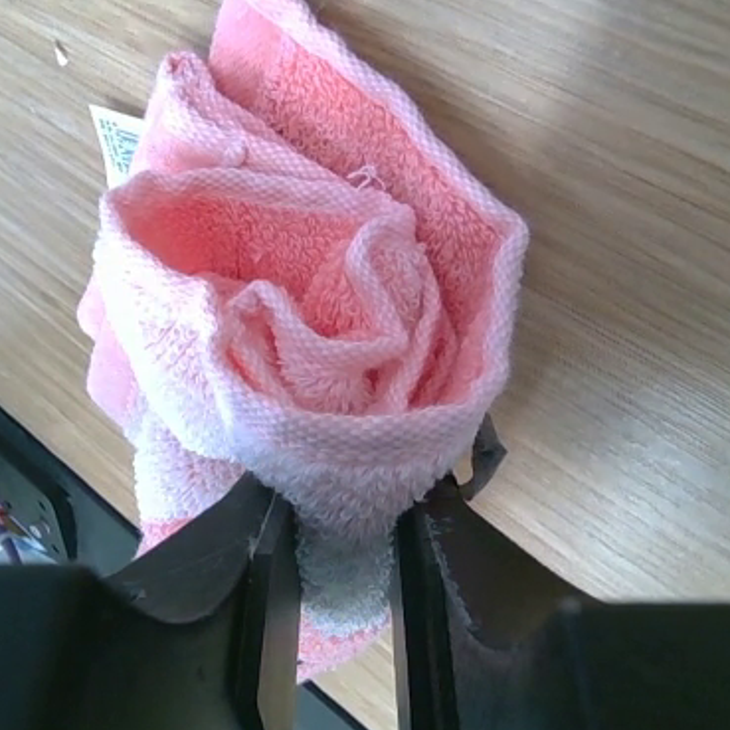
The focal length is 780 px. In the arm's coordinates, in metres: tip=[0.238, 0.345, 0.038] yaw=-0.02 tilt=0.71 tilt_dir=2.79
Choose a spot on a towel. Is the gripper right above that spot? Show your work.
Towel: pixel (301, 301)
Spot straight below the gripper: (424, 388)
Offset right in the image ≈ -0.007 m
Offset up in the image ≈ 0.034 m
Image right, in the arm's axes = (cos(yaw), sin(yaw)) = (cos(-0.02), sin(-0.02)) = (1.000, -0.020)
Image up, in the arm's axes = (-sin(yaw), cos(yaw)) = (0.020, 1.000)
Move = offset right × image right + offset up × image up = -0.007 × (1.000, -0.020) + 0.034 × (0.020, 1.000) = (-0.006, 0.034) m
New position = tip + move = (0.238, 0.345) + (-0.006, 0.034) = (0.232, 0.379) m
Distance to move = √((-0.006)² + 0.034²) = 0.035 m
Lined up (within 0.02 m)? 0.035 ≥ 0.02, so no
